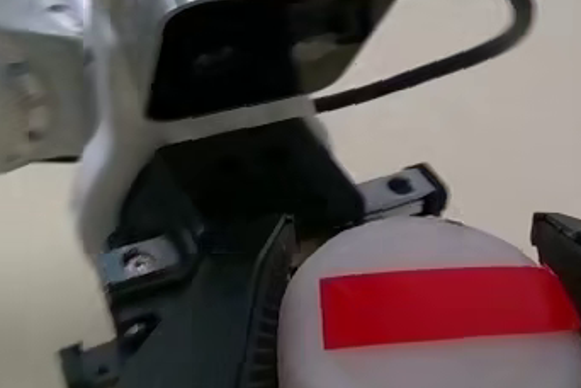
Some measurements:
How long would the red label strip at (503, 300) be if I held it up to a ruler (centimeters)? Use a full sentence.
Taking its longest dimension, the red label strip at (503, 300) measures about 3.0cm.

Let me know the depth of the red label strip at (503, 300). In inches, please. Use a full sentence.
In this image, the depth of the red label strip at (503, 300) is roughly 3.2in.

